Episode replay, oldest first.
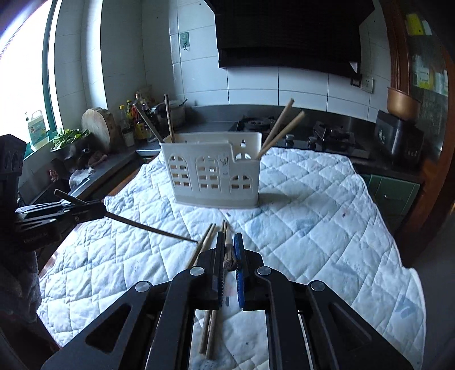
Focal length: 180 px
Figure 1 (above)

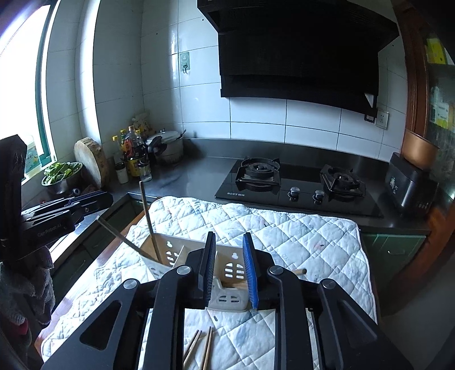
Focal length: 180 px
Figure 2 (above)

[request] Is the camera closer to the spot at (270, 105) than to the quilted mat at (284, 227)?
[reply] no
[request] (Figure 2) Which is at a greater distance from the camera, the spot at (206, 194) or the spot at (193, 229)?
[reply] the spot at (206, 194)
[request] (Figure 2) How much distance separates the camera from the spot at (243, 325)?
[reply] 267mm
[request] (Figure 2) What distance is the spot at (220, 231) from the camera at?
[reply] 503mm
